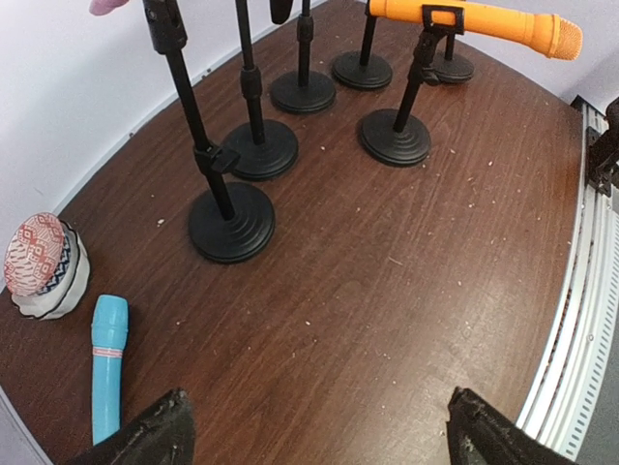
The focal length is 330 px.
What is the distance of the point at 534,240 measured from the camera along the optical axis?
41.2cm

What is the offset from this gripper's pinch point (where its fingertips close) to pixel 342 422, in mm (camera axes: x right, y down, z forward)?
(25, 140, 219)

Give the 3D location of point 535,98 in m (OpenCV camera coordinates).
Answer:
(0.481, -0.319, 0.564)

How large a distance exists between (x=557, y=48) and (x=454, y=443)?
0.35 meters

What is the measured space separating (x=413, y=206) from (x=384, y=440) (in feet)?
0.97

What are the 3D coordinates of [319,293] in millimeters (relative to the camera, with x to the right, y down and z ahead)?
(2, 58, 373)

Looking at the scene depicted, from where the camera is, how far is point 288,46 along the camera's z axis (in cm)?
58.1

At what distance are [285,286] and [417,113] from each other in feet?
1.19

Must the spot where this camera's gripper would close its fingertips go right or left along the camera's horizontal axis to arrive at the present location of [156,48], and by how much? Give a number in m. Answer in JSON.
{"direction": "left", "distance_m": 0.108}

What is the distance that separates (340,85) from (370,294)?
1.213ft

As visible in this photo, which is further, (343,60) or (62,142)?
(343,60)

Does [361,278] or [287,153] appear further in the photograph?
[287,153]

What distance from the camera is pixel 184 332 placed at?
13.64 inches

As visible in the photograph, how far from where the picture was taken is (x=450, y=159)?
466mm

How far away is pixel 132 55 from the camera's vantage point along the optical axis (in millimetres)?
409

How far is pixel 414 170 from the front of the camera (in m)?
0.45

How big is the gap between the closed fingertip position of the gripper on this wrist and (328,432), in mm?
261

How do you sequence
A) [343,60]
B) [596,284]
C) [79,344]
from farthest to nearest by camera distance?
[343,60] > [596,284] > [79,344]

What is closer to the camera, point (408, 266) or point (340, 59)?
point (408, 266)

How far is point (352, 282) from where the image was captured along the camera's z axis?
38.0 cm

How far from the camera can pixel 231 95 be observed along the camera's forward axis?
0.51m

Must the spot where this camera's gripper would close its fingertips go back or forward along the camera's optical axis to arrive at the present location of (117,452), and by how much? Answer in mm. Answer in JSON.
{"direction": "back", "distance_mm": 39}

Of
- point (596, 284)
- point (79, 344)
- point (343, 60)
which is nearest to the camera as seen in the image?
point (79, 344)

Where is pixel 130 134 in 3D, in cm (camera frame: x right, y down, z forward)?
(-33.3, -19.1, 48.9)

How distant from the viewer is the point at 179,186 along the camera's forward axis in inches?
16.92

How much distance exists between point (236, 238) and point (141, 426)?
0.32m

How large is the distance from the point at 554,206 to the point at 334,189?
0.37 m
